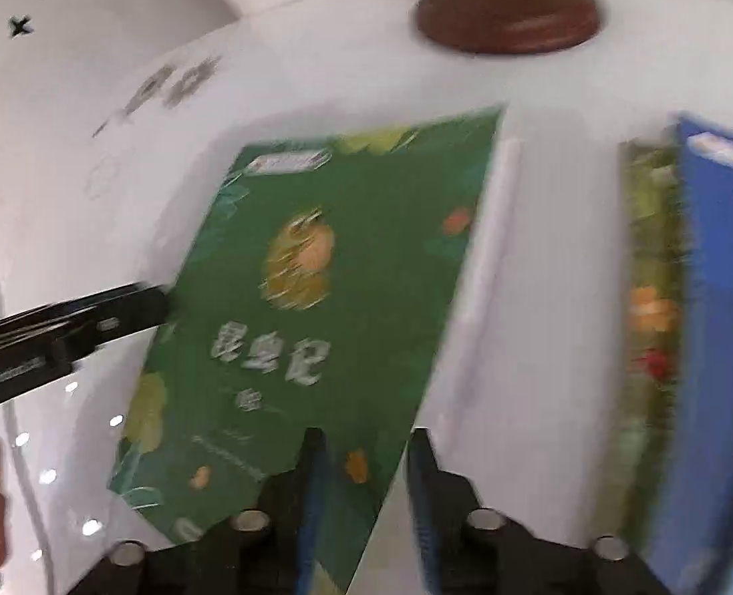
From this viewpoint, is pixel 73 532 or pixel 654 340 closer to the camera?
pixel 654 340

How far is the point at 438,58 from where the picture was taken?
23.6 centimetres

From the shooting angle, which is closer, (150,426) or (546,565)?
(546,565)

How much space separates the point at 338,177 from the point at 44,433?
0.312 metres

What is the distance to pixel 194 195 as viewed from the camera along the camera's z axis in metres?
0.273

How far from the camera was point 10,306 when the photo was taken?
1.267 ft

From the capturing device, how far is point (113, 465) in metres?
0.191

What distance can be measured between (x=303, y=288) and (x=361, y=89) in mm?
153

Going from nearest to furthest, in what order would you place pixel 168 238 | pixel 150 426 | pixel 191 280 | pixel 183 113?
pixel 150 426
pixel 191 280
pixel 168 238
pixel 183 113

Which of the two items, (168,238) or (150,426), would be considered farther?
(168,238)

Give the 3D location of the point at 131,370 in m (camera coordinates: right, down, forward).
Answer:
(-0.149, 0.044, 0.228)

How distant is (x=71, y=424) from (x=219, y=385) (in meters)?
0.173

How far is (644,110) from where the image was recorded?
16.7 centimetres

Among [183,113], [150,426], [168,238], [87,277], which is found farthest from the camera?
[183,113]

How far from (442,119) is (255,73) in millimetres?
205

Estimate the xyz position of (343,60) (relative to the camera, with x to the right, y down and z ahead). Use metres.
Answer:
(-0.016, -0.180, 0.274)

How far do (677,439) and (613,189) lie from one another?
111 millimetres

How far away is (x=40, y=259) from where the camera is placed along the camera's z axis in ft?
1.253

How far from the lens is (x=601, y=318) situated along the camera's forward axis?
140 millimetres

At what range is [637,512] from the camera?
0.096 m

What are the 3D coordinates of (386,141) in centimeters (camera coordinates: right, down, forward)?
(1.0, -8.0, 20.1)

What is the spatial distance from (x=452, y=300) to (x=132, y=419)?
0.597 ft

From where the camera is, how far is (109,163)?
0.383 metres
